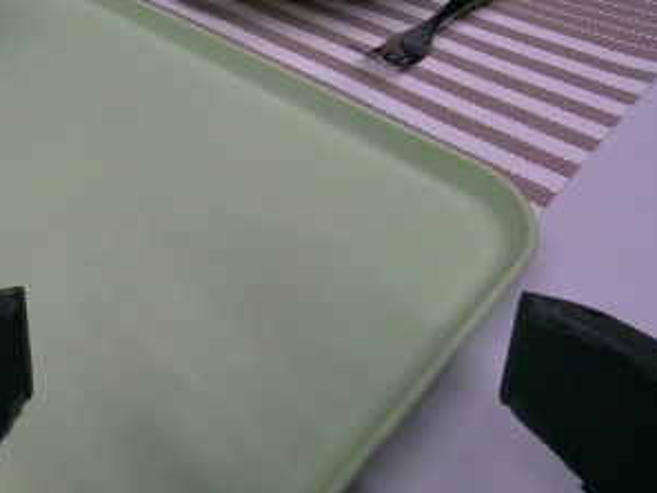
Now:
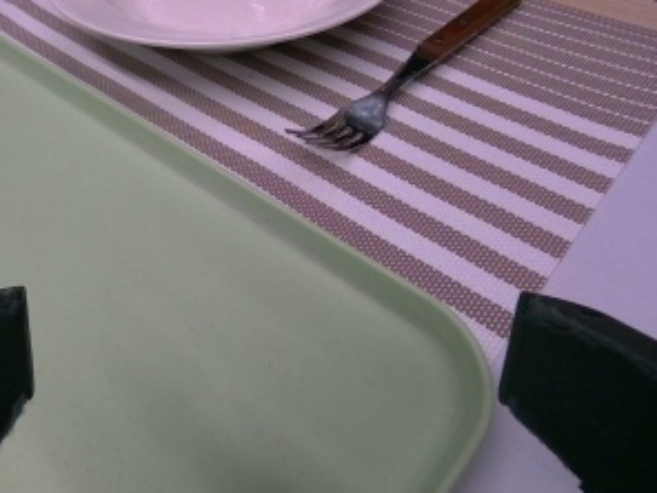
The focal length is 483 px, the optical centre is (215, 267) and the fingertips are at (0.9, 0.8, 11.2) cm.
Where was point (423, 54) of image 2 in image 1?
out of view
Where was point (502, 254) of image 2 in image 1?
[538, 146]
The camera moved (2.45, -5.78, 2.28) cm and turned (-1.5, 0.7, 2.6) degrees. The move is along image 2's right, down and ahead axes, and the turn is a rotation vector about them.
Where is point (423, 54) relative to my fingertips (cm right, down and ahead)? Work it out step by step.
In image 1: out of view, so can't triangulate
Depth by eye: about 24.6 cm
Right of the camera: about 10.7 cm
Down from the camera: about -11.0 cm
Offset = (right, down, depth) - fingertips = (10.7, -11.0, 24.6) - (0.9, 0.8, 11.2) = (9.8, -11.8, 13.4) cm
Between the fingers? no
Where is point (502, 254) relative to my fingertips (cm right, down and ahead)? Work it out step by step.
In image 1: (538, 146)
Lens distortion: small
Corrected for the turn = (538, 146) rotated by (1.5, -0.7, -2.6) degrees = (526, 119)
Disparity in y = 119 - 254 = -135 px
Pixels from centre = 119 - 267 = -148 px
Depth = (focal length * move down - pixels from centre * move ahead) / disparity = (483 * (-5.78) - (-148) * 2.28) / (-135) = (-2791.74 - (-337.44)) / (-135) = -2454.3 / (-135) = 18.2 cm
Right of the camera = (x - centre x) * depth / focal length = (502 - 215) * 18.2 / 483 = 10.8 cm
Down from the camera = (y - centre y) * depth / focal length = (254 - 267) * 18.2 / 483 = -0.5 cm
Offset = (right, down, depth) - fingertips = (10.8, -0.5, 18.2) - (0.9, 0.8, 11.2) = (9.9, -1.3, 7.0) cm
Between the fingers? no
